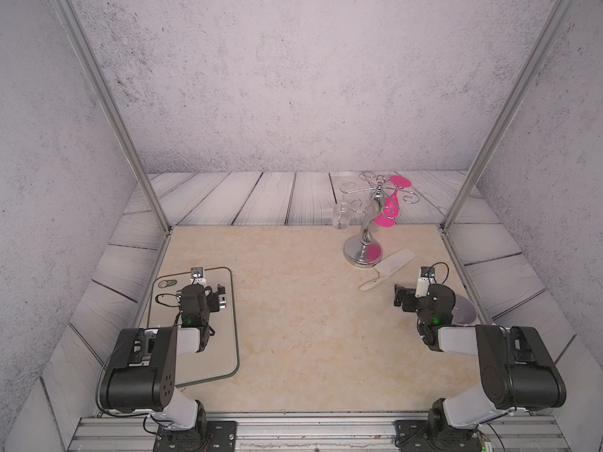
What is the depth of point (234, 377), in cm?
84.5
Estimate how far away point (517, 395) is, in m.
0.45
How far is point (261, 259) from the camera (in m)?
1.12
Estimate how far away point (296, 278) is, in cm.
108.1
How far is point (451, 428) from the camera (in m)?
0.64
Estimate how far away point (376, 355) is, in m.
0.89
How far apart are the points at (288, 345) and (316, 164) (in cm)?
62.3
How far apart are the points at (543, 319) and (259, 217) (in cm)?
97.9
